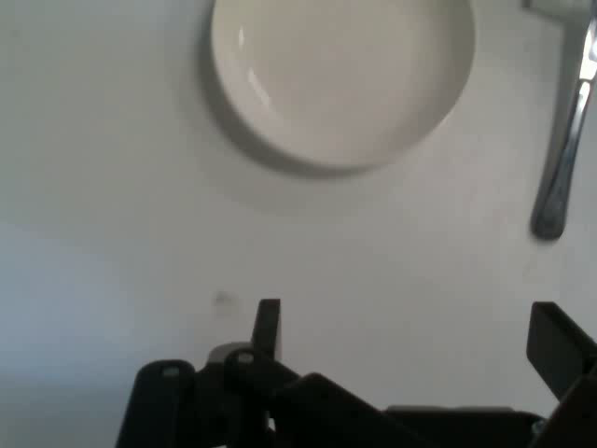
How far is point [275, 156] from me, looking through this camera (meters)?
About 0.404 meters.

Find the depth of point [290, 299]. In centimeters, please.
About 39.3 centimeters.

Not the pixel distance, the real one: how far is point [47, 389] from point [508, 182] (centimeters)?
About 35.0 centimeters.

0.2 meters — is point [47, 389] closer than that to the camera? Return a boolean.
False

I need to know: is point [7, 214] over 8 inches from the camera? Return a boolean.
True

